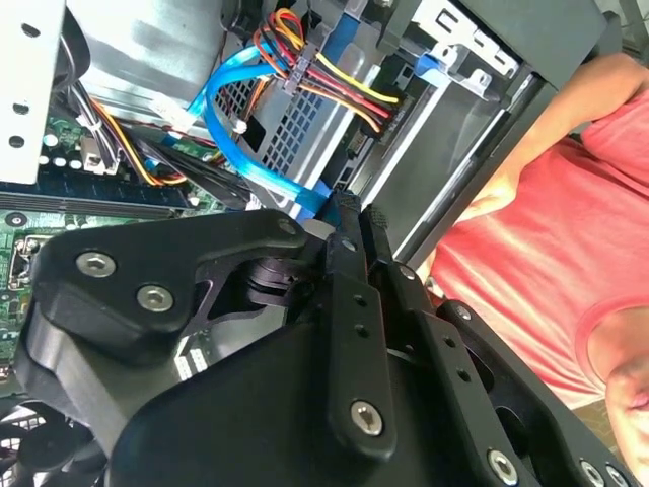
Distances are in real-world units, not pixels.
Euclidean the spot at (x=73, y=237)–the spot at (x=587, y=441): 0.115 m
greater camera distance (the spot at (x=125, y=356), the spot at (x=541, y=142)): the spot at (x=541, y=142)
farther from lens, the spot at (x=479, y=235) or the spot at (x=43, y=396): the spot at (x=479, y=235)
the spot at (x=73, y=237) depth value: 0.076 m
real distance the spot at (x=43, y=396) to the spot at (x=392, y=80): 0.170 m
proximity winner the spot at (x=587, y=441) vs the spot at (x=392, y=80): the spot at (x=587, y=441)
